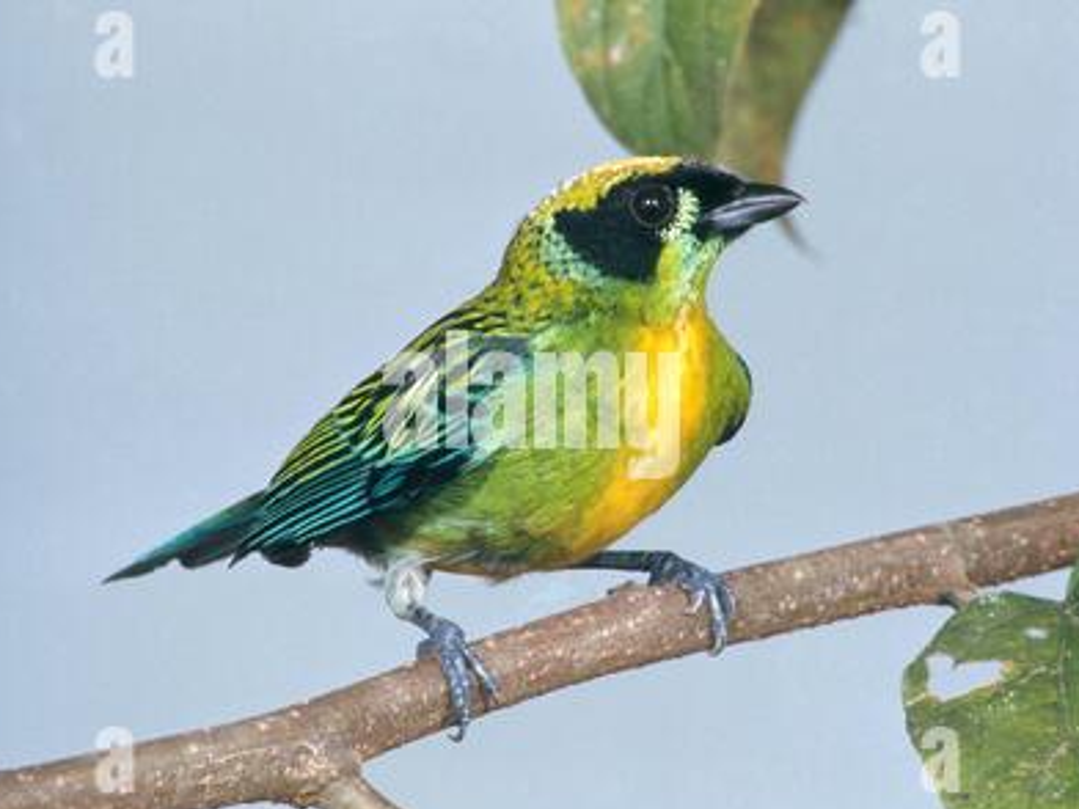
Operator: What's the camera depth reading for the green and gold tanager? No need to be exact.
Robot: About 46 cm from the camera.
Operator: Can you tell me which is farther away, the spot at pixel (320, 722) or the spot at pixel (650, 238)?
Robot: Probably the spot at pixel (650, 238).
Operator: What depth does the camera see the spot at pixel (472, 403) at? No need to be exact.
Robot: 47 cm.
Operator: Where along the depth axis is the spot at pixel (912, 581), counting from the camera? No need to be exact.
Robot: Maybe 43 cm.
